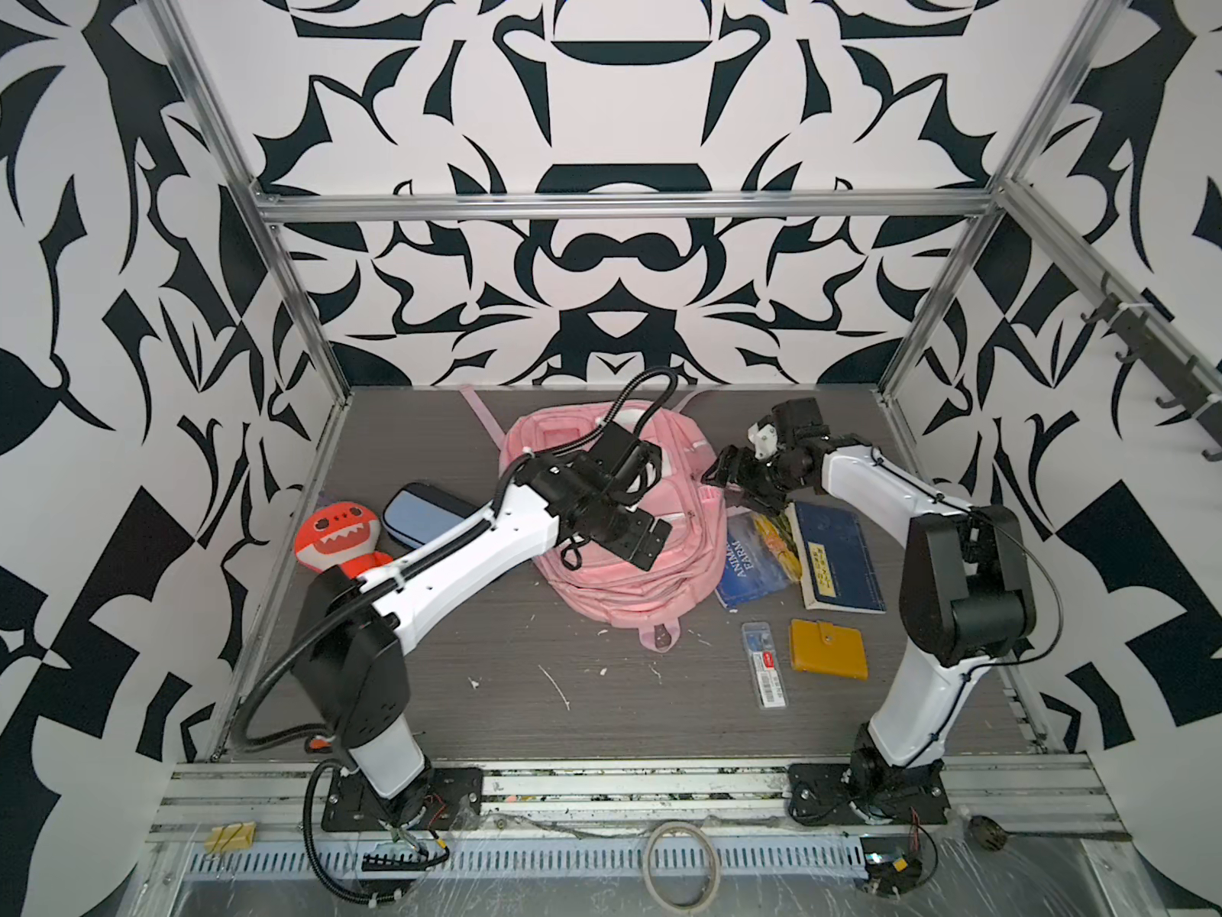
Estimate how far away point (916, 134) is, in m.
0.896
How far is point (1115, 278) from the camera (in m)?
0.740
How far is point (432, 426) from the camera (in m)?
1.212
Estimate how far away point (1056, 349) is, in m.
0.842
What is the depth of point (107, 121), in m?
0.691
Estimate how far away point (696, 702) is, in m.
0.835
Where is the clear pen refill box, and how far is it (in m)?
(763, 661), 0.855 m
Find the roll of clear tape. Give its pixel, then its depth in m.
(709, 899), 0.676 m
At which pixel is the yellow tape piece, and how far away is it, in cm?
(230, 836), 71.4 cm
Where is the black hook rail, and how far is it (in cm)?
(1146, 335), 66.4 cm
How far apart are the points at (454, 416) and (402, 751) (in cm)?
72.9
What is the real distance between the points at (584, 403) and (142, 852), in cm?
90.7
